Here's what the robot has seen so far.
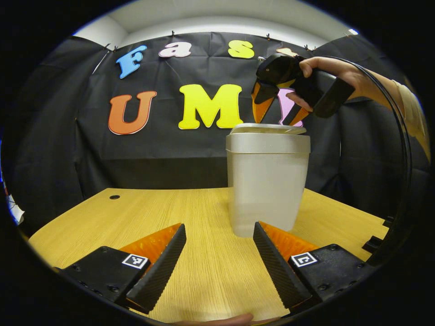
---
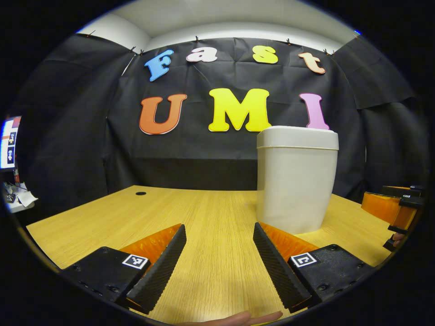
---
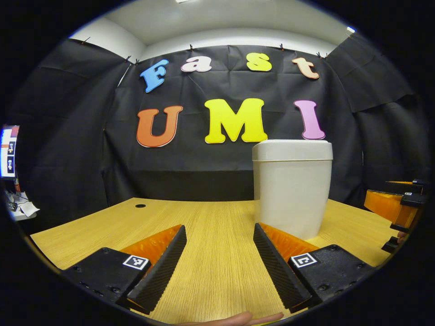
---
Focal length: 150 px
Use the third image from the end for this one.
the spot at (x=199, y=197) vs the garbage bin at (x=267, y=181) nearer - The garbage bin at (x=267, y=181).
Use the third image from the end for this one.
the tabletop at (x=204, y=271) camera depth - 8 inches.
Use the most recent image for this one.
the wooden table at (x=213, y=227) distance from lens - 16 inches.
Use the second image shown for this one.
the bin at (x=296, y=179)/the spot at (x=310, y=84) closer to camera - The bin at (x=296, y=179).
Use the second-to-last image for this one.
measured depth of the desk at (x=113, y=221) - 12 inches.
